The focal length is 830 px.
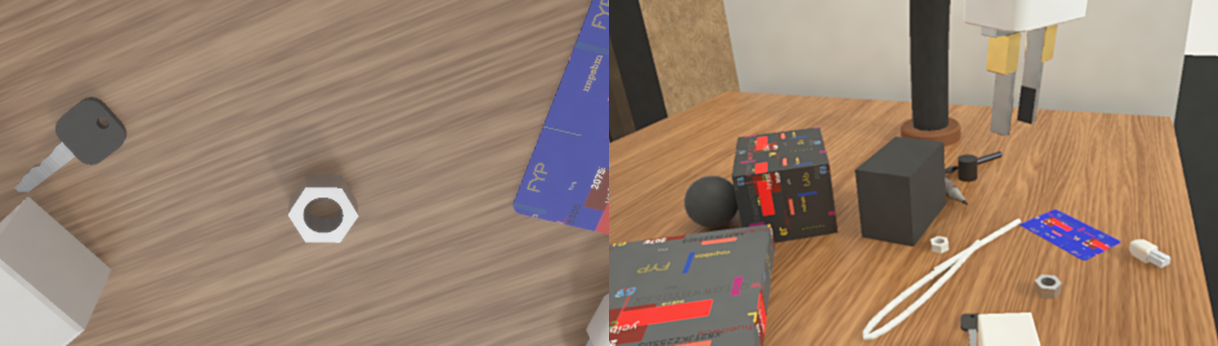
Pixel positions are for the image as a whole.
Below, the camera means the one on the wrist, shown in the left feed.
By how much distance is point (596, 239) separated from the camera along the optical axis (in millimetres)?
274

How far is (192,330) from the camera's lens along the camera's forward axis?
11.56 inches

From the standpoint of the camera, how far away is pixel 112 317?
11.50 inches

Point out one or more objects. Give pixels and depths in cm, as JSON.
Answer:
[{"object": "key", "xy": [79, 140], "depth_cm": 26.1}, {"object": "nut", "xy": [328, 225], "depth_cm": 26.8}, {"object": "block", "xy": [17, 297], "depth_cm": 24.5}]

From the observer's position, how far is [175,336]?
0.968 feet

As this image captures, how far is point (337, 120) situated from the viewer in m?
0.259

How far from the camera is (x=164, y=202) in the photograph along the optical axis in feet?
0.894

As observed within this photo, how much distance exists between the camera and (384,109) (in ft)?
0.843

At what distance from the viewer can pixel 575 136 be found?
0.258 m
